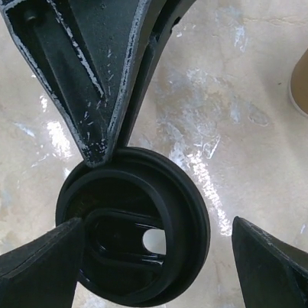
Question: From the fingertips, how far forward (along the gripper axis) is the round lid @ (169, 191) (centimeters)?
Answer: 0.9 cm

